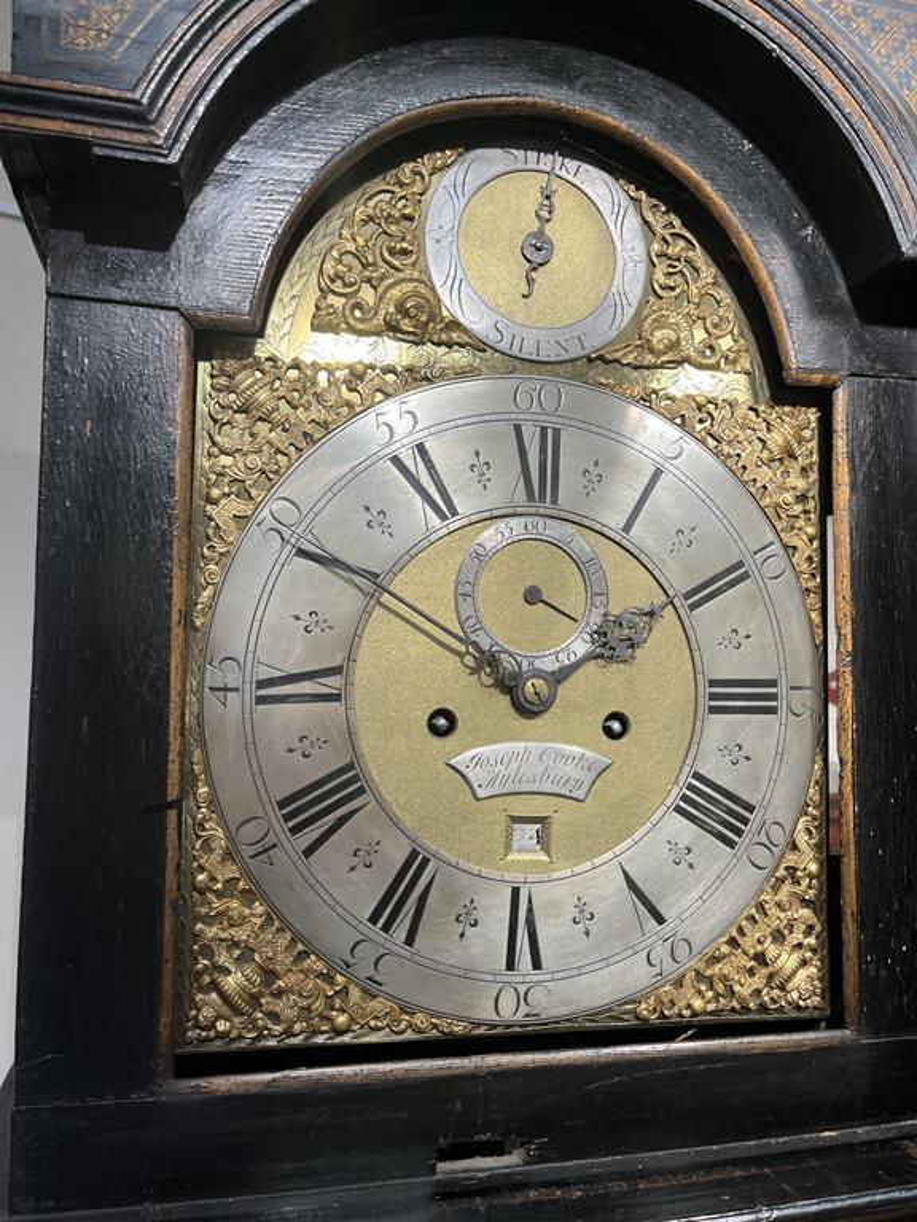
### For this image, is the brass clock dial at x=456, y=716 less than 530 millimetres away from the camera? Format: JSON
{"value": false}

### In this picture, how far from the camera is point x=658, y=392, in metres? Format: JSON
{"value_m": 0.760}

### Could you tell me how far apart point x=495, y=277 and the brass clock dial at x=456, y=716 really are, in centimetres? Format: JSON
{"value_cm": 20.1}

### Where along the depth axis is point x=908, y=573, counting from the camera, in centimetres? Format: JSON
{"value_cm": 76.3}

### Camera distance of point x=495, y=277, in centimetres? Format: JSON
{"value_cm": 75.0}

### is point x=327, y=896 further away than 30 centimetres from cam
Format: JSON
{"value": true}

